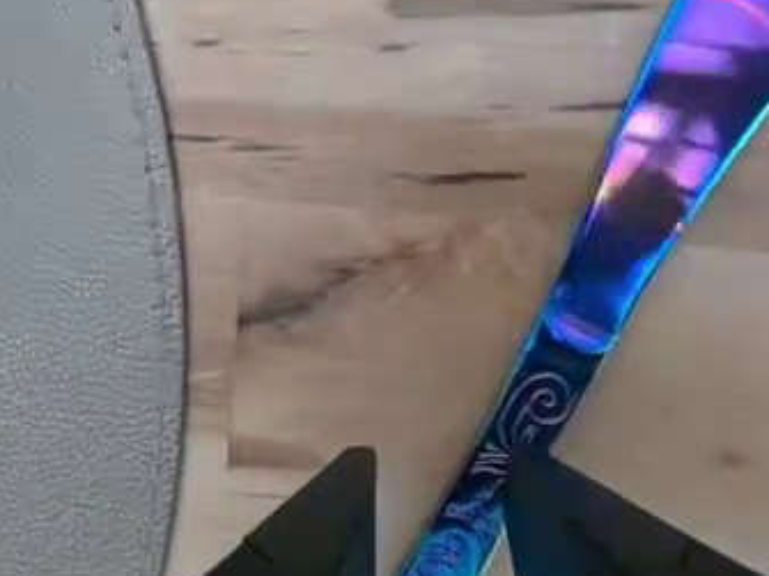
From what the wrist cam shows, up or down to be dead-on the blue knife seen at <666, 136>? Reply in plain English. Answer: The gripper should go up.
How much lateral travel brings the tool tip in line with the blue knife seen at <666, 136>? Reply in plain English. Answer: For the blue knife seen at <666, 136>: 3.0 cm right.
